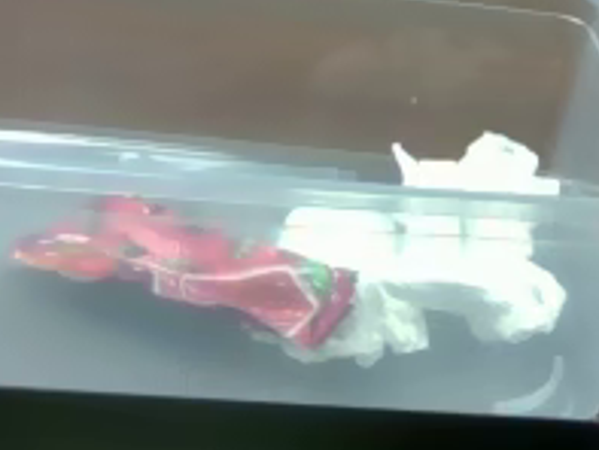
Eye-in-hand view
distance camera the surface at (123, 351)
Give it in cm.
32.2 centimetres
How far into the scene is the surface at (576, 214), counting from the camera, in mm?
268 millimetres
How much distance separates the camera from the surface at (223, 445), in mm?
294 millimetres
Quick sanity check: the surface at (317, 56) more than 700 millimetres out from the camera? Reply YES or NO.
NO
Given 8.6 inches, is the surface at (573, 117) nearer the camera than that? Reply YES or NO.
NO
